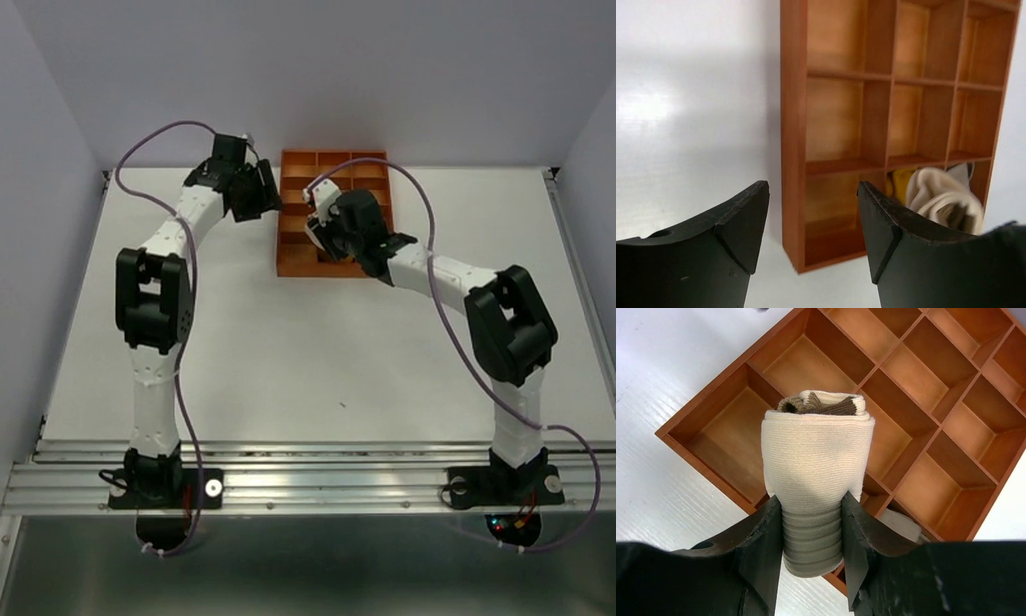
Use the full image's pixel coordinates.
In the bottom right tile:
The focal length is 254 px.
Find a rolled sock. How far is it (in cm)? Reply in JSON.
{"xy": [817, 448], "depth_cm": 11.4}
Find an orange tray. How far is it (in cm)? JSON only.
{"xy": [923, 373], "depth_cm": 30.3}
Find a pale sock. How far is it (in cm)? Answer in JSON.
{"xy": [899, 523], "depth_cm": 22.5}
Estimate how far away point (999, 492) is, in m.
0.25
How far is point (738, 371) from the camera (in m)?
0.21
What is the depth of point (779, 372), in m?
0.26
